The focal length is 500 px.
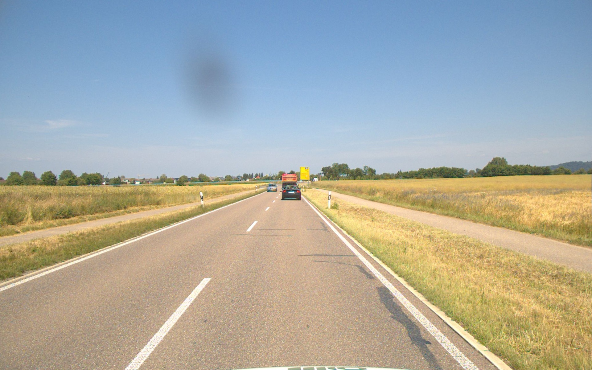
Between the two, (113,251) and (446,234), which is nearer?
(113,251)

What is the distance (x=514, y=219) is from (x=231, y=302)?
53.4ft

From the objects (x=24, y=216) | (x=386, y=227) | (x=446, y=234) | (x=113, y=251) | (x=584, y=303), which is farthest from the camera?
(x=24, y=216)

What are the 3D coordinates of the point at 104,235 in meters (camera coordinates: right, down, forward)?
(-5.30, 1.38, 13.42)

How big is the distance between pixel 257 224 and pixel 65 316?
12.8 metres

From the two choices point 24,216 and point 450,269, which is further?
point 24,216

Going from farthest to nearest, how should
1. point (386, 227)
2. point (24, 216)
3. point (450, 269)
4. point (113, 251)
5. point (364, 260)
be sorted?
point (24, 216)
point (386, 227)
point (113, 251)
point (364, 260)
point (450, 269)

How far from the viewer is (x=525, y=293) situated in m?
7.21

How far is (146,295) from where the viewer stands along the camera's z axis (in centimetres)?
680

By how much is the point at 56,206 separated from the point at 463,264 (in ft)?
67.5

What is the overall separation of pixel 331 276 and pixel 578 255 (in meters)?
6.78

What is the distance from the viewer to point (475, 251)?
11.6m

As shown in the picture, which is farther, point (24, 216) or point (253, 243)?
point (24, 216)

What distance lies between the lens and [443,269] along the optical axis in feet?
27.7

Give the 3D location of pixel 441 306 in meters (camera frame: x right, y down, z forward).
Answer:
(1.78, 1.50, 6.30)

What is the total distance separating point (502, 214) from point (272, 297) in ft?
56.7

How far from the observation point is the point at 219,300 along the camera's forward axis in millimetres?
6519

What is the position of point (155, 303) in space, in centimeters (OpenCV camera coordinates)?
(-184, 147, 630)

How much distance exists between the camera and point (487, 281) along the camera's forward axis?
7.81 metres

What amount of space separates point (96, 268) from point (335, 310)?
501 cm

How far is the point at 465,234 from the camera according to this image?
15.0 metres

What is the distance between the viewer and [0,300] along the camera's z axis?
6510 mm

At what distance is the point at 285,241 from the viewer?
13100 mm
